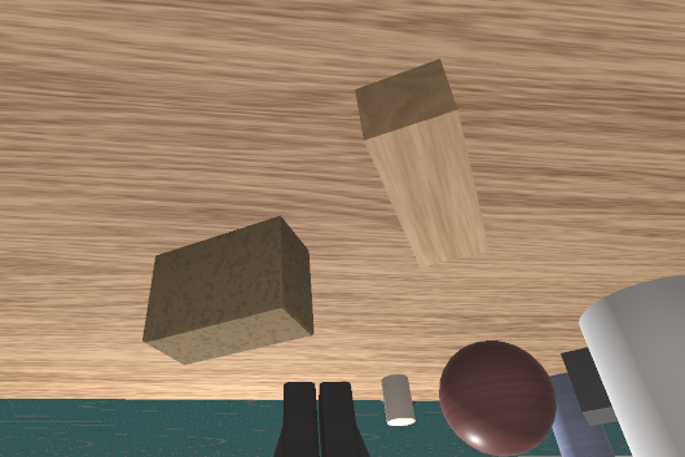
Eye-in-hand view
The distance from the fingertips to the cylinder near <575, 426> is 0.327 metres.
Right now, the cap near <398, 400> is 0.272 metres from the gripper tips.
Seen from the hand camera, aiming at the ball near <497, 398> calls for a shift down.
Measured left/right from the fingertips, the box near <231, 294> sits 0.027 metres left.
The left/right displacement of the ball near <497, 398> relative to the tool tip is 0.104 metres right.
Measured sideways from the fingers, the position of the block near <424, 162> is 0.035 metres right.
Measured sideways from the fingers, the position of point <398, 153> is 0.027 metres right.
